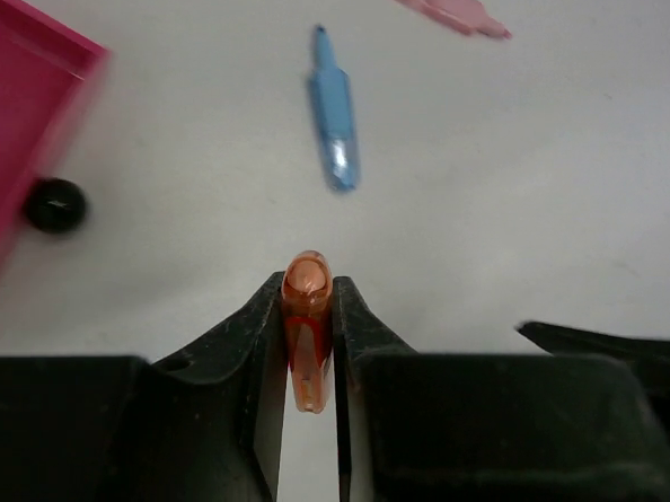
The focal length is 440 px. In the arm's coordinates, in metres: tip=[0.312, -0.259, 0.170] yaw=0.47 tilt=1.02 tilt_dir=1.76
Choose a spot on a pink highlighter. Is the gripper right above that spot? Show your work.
Pink highlighter: at (448, 6)
Going straight down, the gripper lands at: (228, 277)
Gap right in the picture: about 0.167 m
Gap up in the picture: about 0.214 m
Picture right, in the arm's axes = (cos(yaw), sin(yaw)) = (cos(0.47), sin(0.47)) = (0.892, 0.453)
Picture up, in the arm's axes = (-sin(yaw), cos(yaw)) = (-0.453, 0.892)
Move = gap right * picture right + gap up * picture up = 0.167 * (0.892, 0.453) + 0.214 * (-0.453, 0.892) = (0.052, 0.267) m
New position = tip + move = (0.312, -0.259) + (0.052, 0.267) = (0.364, 0.008) m
Distance to move = sqrt(0.052^2 + 0.267^2) = 0.272 m
Lined up (within 0.02 m)? 0.272 >= 0.02, so no
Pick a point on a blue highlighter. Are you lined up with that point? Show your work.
Blue highlighter: at (331, 98)
Going straight down, the gripper lands at: (228, 277)
Gap right in the picture: about 0.063 m
Gap up in the picture: about 0.120 m
Picture right, in the arm's axes = (cos(yaw), sin(yaw)) = (cos(0.47), sin(0.47)) = (0.892, 0.453)
Picture up, in the arm's axes = (-sin(yaw), cos(yaw)) = (-0.453, 0.892)
Move = gap right * picture right + gap up * picture up = 0.063 * (0.892, 0.453) + 0.120 * (-0.453, 0.892) = (0.002, 0.136) m
New position = tip + move = (0.312, -0.259) + (0.002, 0.136) = (0.314, -0.123) m
Distance to move = sqrt(0.002^2 + 0.136^2) = 0.136 m
Lined up (within 0.02 m)? 0.136 >= 0.02, so no
